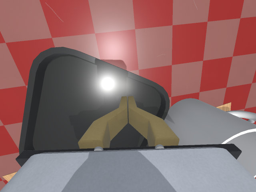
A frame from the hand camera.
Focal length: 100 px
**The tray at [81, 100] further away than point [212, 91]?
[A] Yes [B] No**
[B]

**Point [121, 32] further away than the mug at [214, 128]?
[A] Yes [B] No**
[A]

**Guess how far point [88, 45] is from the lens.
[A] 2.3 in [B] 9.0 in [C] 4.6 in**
[C]

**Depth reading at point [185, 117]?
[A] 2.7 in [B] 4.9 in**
[B]

